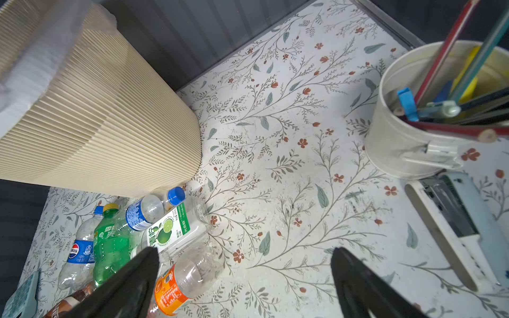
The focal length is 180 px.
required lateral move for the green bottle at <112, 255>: left
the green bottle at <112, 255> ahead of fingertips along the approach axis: 167 mm
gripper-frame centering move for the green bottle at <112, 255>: left by 254 mm; down by 230 mm
